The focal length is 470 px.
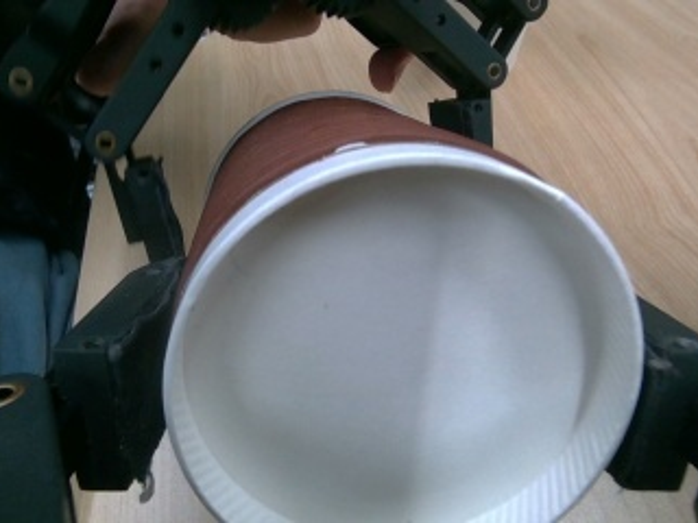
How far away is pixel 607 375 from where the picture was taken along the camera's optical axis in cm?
7.2

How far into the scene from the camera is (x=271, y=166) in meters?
0.07

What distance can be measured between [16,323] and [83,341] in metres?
0.20

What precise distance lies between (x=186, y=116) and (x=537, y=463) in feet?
1.08

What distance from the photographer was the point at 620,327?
0.07 m

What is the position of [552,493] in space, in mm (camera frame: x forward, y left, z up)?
(75, -31, -36)

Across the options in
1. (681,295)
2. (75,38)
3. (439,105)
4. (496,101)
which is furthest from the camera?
(496,101)

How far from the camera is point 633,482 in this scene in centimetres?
7.5

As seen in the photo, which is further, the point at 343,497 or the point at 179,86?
the point at 179,86

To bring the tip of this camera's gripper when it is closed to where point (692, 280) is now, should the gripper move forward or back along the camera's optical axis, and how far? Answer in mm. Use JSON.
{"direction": "forward", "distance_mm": 109}

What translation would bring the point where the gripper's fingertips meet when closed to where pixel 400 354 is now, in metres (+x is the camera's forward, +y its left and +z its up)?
(-0.043, -0.006, -0.005)

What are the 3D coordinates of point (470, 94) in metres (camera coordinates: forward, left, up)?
(0.147, -0.037, 0.051)

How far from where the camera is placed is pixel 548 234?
2.58 inches

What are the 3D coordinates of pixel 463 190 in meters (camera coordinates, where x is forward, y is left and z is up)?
(0.063, -0.015, 0.009)

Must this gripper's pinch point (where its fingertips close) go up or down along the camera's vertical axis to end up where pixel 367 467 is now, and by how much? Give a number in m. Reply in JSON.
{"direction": "down", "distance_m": 0.023}

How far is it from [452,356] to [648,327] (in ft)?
0.11

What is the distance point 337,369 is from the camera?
69mm

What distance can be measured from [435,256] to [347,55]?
13.00 inches

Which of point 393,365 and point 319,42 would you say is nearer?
point 393,365

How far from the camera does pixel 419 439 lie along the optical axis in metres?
0.07

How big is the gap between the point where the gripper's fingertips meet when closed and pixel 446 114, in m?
0.07

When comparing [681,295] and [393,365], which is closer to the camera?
[393,365]

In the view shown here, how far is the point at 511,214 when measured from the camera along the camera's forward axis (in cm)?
6.5

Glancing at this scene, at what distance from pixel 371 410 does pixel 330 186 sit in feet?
0.11

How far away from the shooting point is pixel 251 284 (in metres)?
0.06

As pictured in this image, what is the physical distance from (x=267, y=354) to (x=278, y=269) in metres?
0.01

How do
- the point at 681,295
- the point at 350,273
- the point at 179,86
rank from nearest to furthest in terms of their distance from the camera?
the point at 350,273
the point at 681,295
the point at 179,86
